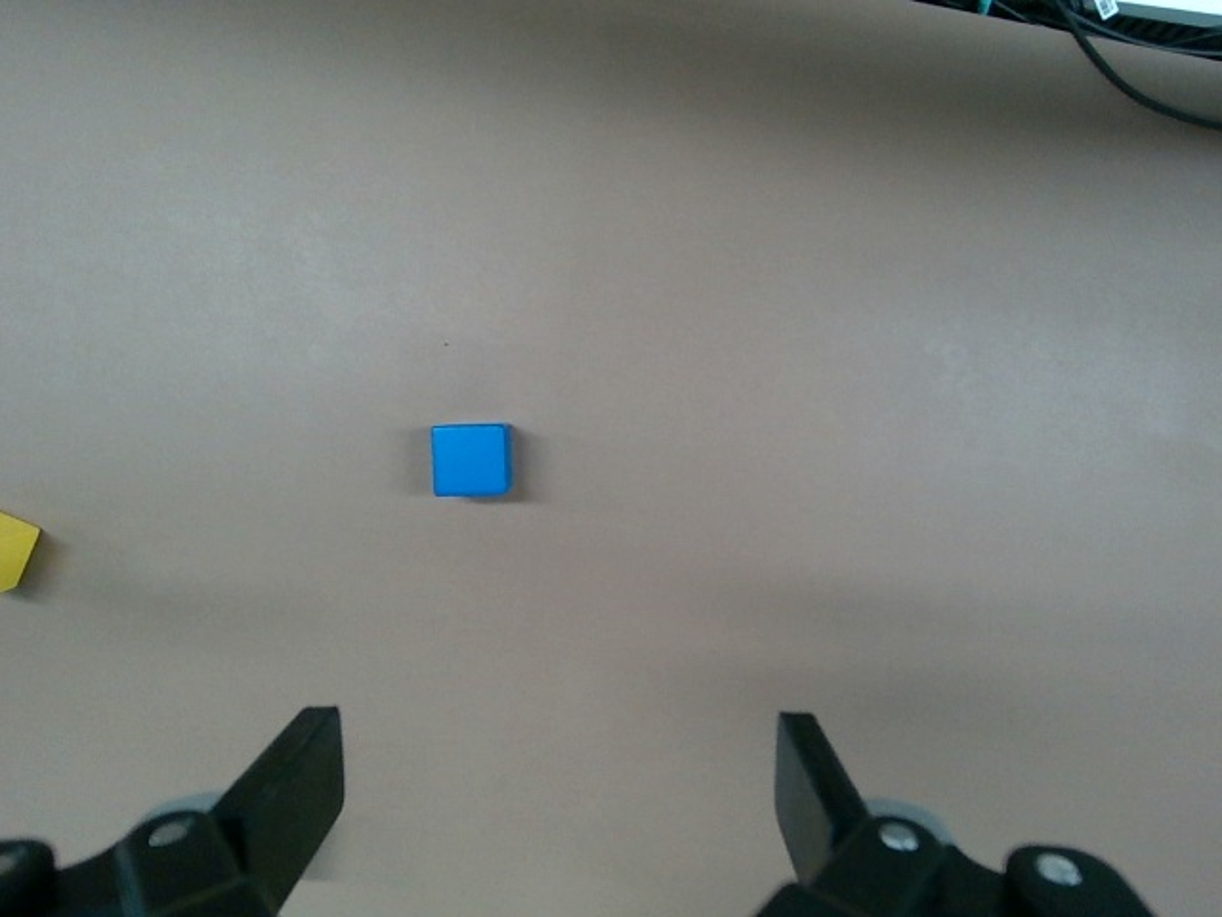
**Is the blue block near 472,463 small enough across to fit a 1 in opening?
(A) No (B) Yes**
A

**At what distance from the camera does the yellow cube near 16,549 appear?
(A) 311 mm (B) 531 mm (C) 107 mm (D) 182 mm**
B

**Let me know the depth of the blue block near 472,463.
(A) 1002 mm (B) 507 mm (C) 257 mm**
B

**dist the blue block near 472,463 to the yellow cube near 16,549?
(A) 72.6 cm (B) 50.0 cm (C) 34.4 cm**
C

